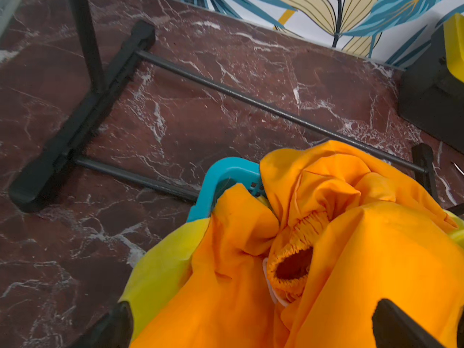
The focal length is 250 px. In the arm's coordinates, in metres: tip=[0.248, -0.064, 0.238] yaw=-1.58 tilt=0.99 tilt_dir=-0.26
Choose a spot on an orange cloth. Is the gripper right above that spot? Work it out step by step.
Orange cloth: pixel (206, 320)
Spot straight below the gripper: (203, 308)
Offset right in the image ≈ 0.004 m
Offset up in the image ≈ -0.008 m
Image right, in the arm's axes = (cos(yaw), sin(yaw)) = (cos(-1.58), sin(-1.58)) = (-0.009, -1.000)
Image up, in the arm's axes = (-sin(yaw), cos(yaw)) = (1.000, -0.009)
Move = offset right × image right + offset up × image up = 0.004 × (-0.009, -1.000) + (-0.008) × (1.000, -0.009) = (-0.008, -0.004) m
Target = tip + move = (0.248, -0.064) + (-0.008, -0.004) = (0.240, -0.068) m
Distance to move = √((-0.008)² + (-0.004)²) = 0.009 m
Lined up (within 0.02 m)? 0.009 < 0.02, so yes
